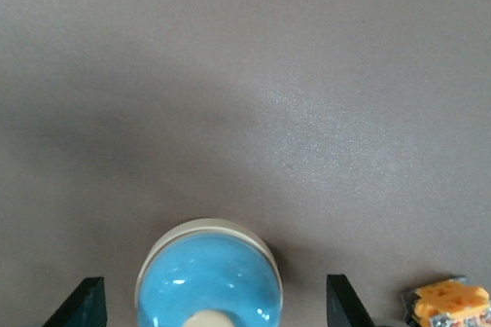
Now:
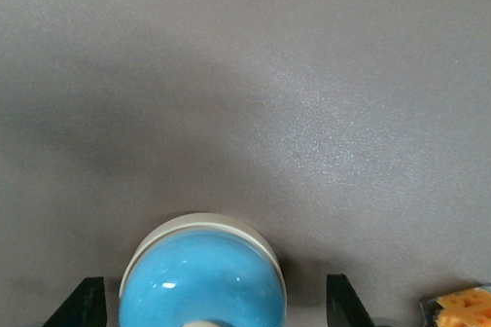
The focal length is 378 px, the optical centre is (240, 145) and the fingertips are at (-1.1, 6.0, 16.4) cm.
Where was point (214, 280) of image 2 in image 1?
[219, 276]
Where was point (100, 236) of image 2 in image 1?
[113, 232]
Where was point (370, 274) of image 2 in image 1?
[356, 270]
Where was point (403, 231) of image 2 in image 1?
[385, 230]
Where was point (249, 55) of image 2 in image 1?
[244, 79]
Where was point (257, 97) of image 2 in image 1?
[252, 116]
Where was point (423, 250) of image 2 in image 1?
[402, 247]
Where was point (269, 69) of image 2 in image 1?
[263, 91]
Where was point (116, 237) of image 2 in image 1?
[128, 235]
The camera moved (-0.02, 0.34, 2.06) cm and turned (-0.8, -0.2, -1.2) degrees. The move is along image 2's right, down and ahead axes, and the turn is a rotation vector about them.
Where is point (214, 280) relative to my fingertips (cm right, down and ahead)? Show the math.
In image 1: (219, 276)
Lens distortion: small
Corrected for the turn = (219, 276) rotated by (0.8, 0.2, 1.2) degrees = (218, 270)
Disparity in y = 270 - 280 = -10 px
Pixels from centre = 270 - 145 = 125 px
Depth = (focal length × move down - pixels from centre × move ahead) / disparity = (378 × 0.34 - 125 × 2.06) / (-10) = (128.52 - 257.5) / (-10) = -128.98 / (-10) = 12.9 cm
Right of the camera = (x - centre x) × depth / focal length = (214 - 240) × 12.9 / 378 = -0.9 cm
Down from the camera = (y - centre y) × depth / focal length = (280 - 145) × 12.9 / 378 = 4.6 cm
Offset = (right, down, depth) - fingertips = (-0.9, 4.6, 12.9) - (-1.1, 6.0, 16.4) = (0.2, -1.4, -3.5) cm
Between the fingers? maybe
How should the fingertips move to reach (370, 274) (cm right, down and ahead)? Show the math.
In image 1: (356, 270)
Lens distortion: small
Corrected for the turn = (356, 270) rotated by (0.8, 0.2, 1.2) degrees = (354, 267)
Disparity in x = 354 - 370 = -16 px
Pixels from centre = 354 - 240 = 114 px
Depth = (focal length × move right - pixels from centre × move ahead) / disparity = (378 × (-0.02) - 114 × 2.06) / (-16) = (-7.56 - 234.84) / (-16) = -242.4 / (-16) = 15.2 cm
Right of the camera = (x - centre x) × depth / focal length = (370 - 240) × 15.2 / 378 = 5.2 cm
Down from the camera = (y - centre y) × depth / focal length = (274 - 145) × 15.2 / 378 = 5.2 cm
Offset = (right, down, depth) - fingertips = (5.2, 5.2, 15.2) - (-1.1, 6.0, 16.4) = (6.3, -0.8, -1.2) cm
Between the fingers? no
